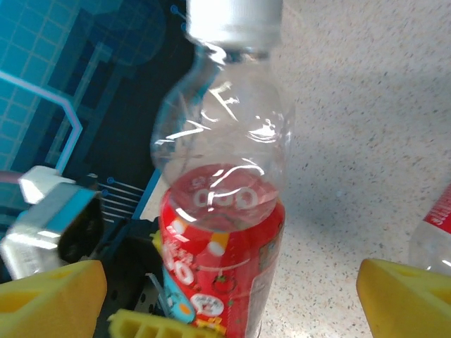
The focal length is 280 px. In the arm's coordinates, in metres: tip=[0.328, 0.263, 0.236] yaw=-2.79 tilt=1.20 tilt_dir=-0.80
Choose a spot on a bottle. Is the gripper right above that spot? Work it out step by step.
Bottle: pixel (224, 212)
Spot straight below the gripper: (428, 312)
Gap right in the image ≈ -0.007 m
Gap up in the image ≈ 0.026 m
Image right, in the arm's axes = (cos(yaw), sin(yaw)) = (cos(-2.79), sin(-2.79)) = (-0.939, -0.344)
Image up, in the arm's axes = (-sin(yaw), cos(yaw)) = (0.344, -0.939)
Move = gap right × image right + gap up × image up = -0.007 × (-0.939, -0.344) + 0.026 × (0.344, -0.939) = (0.016, -0.022) m
New position = tip + move = (0.328, 0.263) + (0.016, -0.022) = (0.344, 0.241) m
Distance to move = √(0.016² + (-0.022)²) = 0.027 m
Lined up (within 0.02 m)? 0.027 ≥ 0.02, so no
